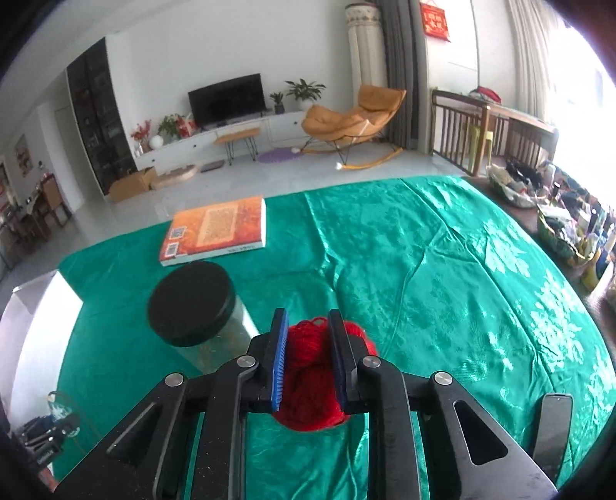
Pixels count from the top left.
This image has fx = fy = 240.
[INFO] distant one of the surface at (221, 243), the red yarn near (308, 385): surface at (221, 243)
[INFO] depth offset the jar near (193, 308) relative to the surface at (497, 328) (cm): -5.0
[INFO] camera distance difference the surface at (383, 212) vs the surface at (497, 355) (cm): 24.3
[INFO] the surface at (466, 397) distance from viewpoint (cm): 5.1
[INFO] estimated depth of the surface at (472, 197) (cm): 45.2
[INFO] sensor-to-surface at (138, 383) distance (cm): 22.5
